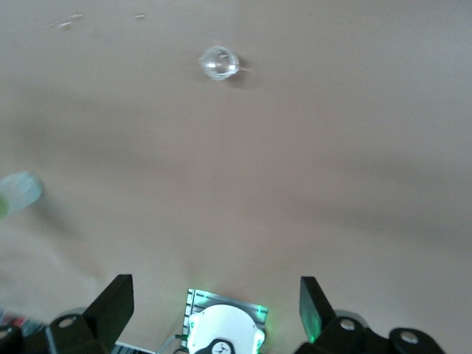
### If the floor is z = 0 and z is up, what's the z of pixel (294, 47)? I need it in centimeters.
0.0

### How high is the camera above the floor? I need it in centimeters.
51.3

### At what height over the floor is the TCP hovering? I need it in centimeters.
38.7

